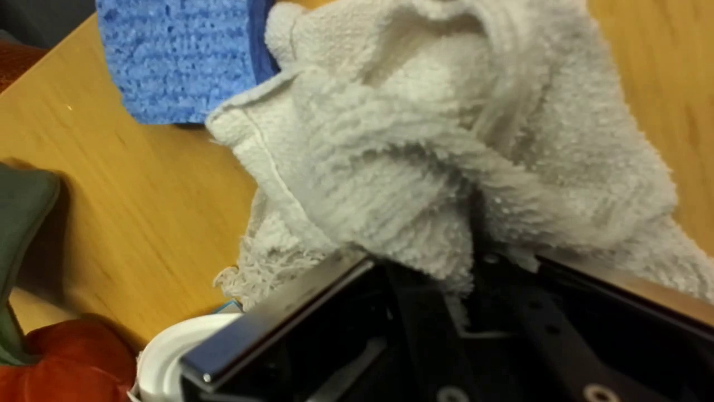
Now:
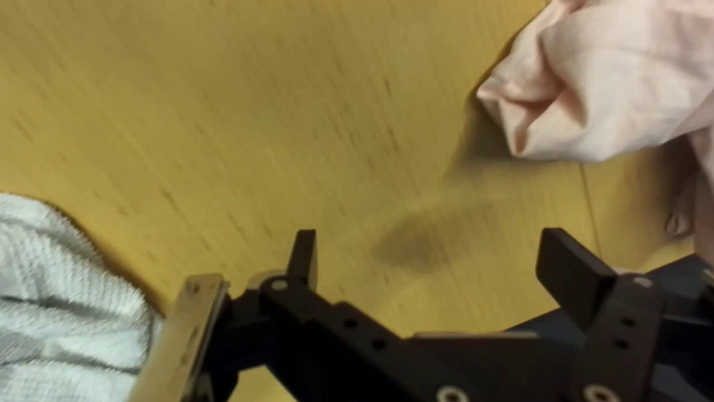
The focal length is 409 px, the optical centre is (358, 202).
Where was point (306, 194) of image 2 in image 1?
out of view
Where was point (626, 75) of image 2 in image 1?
out of view
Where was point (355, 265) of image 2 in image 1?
out of view
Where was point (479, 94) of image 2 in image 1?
out of view
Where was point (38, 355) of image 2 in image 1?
out of view
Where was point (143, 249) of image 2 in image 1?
out of view
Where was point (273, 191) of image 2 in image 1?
out of view
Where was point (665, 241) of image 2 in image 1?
out of view
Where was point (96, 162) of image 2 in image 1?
out of view
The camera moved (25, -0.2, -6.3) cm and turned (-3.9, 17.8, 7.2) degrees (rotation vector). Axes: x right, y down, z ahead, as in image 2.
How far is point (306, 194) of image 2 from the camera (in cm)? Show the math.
In image 1: out of view, so can't triangulate
Depth ~ 26.4 cm
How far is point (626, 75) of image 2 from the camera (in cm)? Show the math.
In image 1: out of view, so can't triangulate
Depth ~ 19.8 cm
